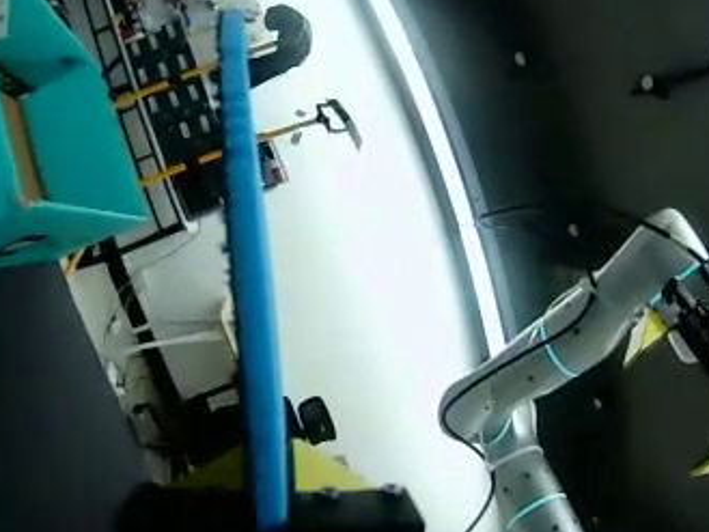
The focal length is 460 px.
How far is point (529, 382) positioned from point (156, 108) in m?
2.675

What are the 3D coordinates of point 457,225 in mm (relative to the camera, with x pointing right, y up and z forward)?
(797, 312, 3410)

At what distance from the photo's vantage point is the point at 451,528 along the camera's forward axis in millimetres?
3748

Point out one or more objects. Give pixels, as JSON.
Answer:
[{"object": "insole", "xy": [259, 296]}]

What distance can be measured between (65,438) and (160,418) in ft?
8.303

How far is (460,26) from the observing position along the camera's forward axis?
122.33 inches

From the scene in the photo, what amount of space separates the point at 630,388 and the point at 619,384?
5.26 inches

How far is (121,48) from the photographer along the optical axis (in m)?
2.323

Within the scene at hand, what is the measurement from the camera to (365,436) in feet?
11.205

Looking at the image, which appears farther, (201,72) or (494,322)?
(494,322)

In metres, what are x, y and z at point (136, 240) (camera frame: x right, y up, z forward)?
(-1.471, 0.188, 2.840)

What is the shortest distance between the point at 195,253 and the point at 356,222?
116.7cm

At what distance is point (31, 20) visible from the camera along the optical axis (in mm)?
385

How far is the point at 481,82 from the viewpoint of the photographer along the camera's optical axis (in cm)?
318.0

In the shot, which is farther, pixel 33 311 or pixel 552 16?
pixel 552 16

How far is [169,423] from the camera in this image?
106.82 inches

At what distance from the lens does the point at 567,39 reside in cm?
251.0

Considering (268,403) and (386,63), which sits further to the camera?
(386,63)
